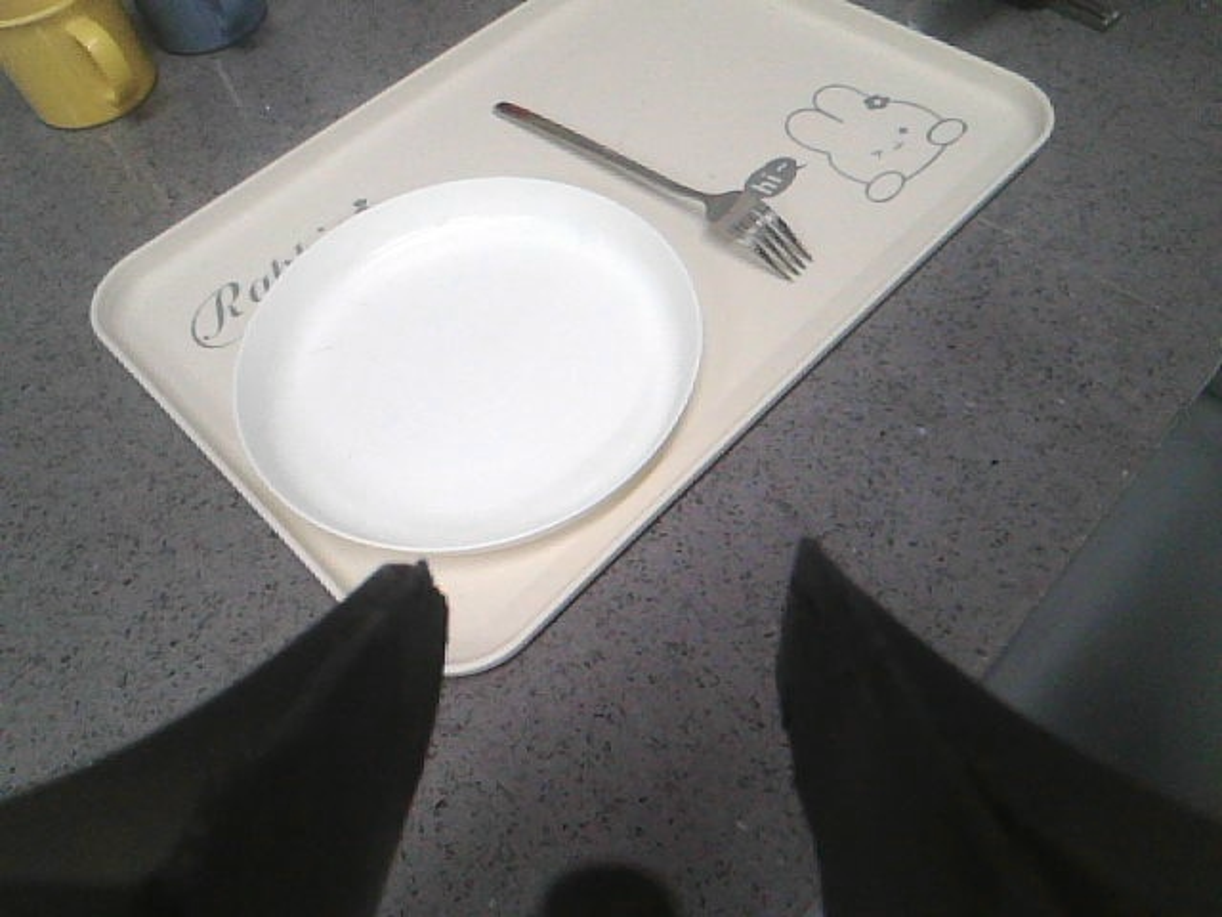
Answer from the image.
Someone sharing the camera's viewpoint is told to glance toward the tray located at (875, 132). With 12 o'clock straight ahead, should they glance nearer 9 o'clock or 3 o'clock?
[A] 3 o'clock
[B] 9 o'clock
[A] 3 o'clock
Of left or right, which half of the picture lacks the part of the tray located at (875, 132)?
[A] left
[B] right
[A] left
